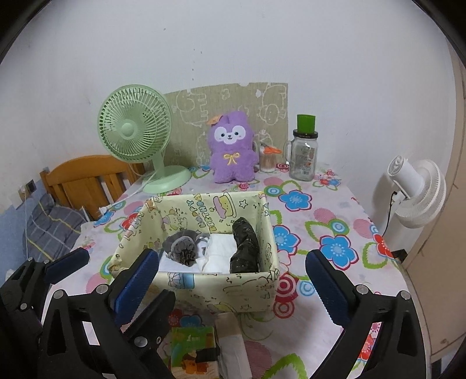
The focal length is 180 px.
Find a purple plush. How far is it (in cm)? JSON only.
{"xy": [231, 149], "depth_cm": 48.3}
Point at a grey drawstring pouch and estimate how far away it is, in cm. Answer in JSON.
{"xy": [181, 248], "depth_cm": 26.1}
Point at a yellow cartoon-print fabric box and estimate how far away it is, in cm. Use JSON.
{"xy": [247, 289], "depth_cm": 16.2}
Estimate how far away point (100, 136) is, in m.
0.369
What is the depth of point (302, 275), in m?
0.246
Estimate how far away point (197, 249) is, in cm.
28.2
